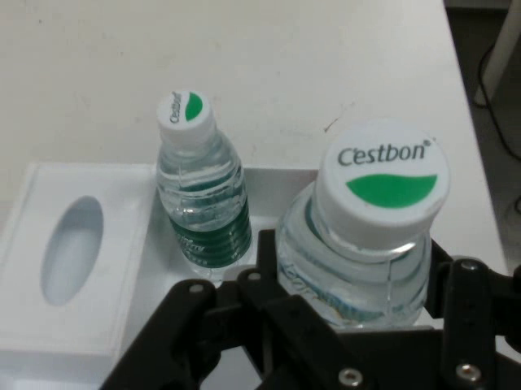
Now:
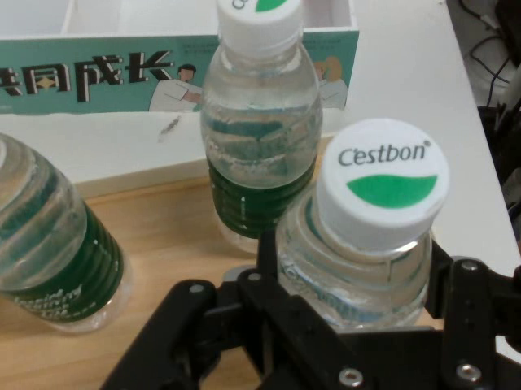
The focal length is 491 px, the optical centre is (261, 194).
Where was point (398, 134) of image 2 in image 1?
moved
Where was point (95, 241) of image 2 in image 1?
out of view
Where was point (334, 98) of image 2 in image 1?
out of view
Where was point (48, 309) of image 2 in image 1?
out of view
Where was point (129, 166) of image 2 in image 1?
out of view
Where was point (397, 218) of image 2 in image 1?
moved
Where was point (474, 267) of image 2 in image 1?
on the gripper
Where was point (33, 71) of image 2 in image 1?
out of view
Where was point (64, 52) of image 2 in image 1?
out of view
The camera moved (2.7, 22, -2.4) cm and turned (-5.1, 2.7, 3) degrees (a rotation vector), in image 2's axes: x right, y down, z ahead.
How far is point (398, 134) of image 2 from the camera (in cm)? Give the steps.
In image 1: it moved, so can't triangulate
Estimated depth: about 14.4 cm
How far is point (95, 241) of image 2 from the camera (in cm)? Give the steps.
In image 1: out of view, so can't triangulate
Estimated depth: about 25.2 cm
